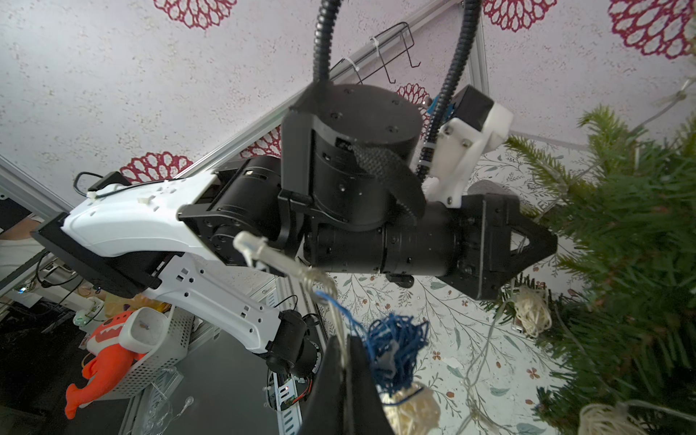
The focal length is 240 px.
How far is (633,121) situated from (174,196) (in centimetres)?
79.5

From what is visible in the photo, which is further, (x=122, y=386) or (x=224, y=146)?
(x=122, y=386)

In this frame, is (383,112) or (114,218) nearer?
(383,112)

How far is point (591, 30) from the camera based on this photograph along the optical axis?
468 mm

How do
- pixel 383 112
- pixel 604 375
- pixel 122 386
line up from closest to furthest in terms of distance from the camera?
1. pixel 383 112
2. pixel 604 375
3. pixel 122 386

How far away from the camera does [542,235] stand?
19.8 cm

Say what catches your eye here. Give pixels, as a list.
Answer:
- blue woven ball (395,338)

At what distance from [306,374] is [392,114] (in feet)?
1.58

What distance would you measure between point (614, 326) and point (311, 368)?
437 millimetres

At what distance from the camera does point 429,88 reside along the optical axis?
705mm

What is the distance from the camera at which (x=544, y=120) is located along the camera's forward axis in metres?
0.64

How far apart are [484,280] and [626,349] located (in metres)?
0.10

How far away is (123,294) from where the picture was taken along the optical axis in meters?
0.27

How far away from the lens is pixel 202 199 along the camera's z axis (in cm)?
19.2

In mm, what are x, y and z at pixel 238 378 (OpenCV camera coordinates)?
(-249, 361, 567)

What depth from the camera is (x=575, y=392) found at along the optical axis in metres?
0.18

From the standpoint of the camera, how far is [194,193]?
198 mm

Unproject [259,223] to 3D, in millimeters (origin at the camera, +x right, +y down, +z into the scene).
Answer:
(-58, 7, 164)
